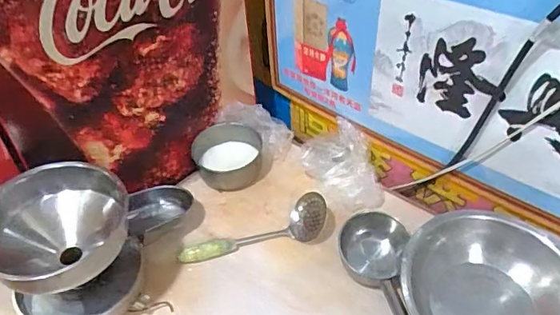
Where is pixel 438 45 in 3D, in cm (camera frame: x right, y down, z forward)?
(30.2, -21.3, 93.5)

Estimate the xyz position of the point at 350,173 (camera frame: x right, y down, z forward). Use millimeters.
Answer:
(171, 40, 1194)

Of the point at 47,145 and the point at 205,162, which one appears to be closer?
the point at 47,145

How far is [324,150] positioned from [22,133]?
66.8 cm

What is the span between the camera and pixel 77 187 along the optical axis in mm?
941

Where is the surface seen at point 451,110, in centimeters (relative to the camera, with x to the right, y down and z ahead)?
(34.8, -9.5, 99.1)

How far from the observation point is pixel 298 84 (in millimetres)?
1279

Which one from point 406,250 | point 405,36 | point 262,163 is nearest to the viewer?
point 406,250

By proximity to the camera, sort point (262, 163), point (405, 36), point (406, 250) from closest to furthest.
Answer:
point (406, 250)
point (405, 36)
point (262, 163)

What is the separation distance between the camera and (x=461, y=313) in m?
0.872

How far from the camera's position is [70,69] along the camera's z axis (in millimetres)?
915

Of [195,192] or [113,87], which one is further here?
[195,192]

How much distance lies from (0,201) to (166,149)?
0.402 m

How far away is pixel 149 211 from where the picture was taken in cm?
112.1

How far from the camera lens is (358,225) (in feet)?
3.334

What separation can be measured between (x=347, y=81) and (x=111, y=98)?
52.7 cm

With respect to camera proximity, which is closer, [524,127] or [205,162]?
[524,127]

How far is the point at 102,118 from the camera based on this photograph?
3.320ft

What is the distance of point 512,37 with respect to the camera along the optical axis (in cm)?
84.4

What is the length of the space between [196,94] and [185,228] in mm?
312

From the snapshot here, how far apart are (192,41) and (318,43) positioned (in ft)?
0.958

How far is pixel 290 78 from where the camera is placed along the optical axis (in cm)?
129.1

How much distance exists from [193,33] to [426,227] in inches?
24.95
